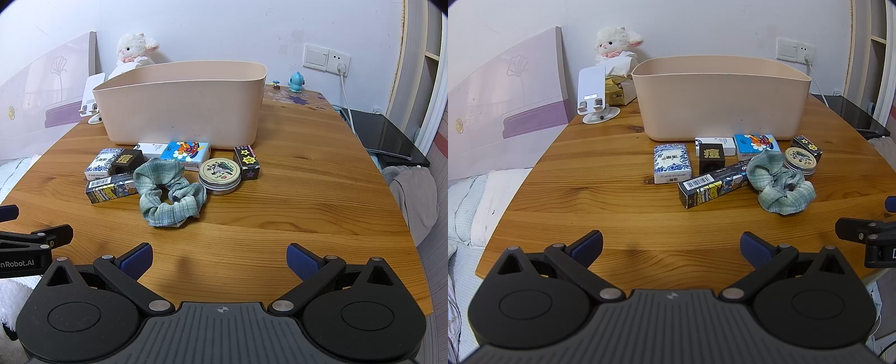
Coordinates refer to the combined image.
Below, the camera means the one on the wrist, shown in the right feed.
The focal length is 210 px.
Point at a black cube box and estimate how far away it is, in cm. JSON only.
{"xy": [712, 158], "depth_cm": 25.2}
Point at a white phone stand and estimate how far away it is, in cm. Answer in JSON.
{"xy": [593, 95], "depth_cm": 40.8}
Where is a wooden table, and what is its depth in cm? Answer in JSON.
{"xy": [616, 202], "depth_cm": 25.4}
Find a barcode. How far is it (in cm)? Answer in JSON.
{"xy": [698, 182], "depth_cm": 23.4}
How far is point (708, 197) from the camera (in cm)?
23.7
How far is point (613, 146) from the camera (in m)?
0.358
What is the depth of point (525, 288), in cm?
5.2
